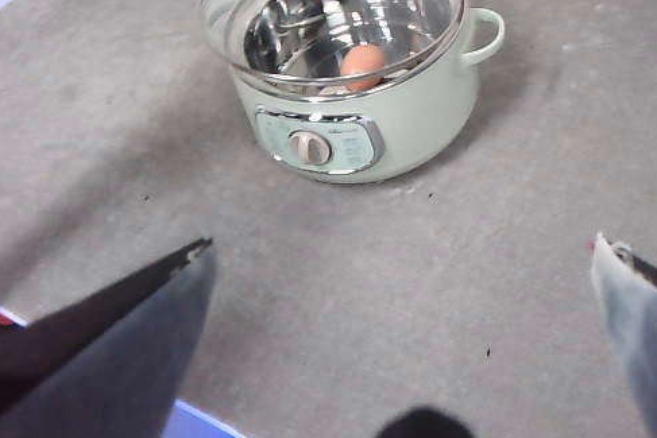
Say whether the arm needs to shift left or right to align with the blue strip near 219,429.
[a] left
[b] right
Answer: [a] left
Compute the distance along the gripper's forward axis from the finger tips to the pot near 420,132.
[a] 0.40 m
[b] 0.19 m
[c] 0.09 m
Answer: [a] 0.40 m
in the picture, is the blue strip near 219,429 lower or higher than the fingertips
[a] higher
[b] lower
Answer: [b] lower
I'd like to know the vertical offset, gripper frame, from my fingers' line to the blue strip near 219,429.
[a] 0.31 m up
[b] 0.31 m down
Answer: [b] 0.31 m down
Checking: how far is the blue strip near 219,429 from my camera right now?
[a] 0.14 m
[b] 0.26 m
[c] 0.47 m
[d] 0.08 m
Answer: [c] 0.47 m
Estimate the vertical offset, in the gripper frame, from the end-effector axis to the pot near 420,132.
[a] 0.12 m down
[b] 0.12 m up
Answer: [a] 0.12 m down
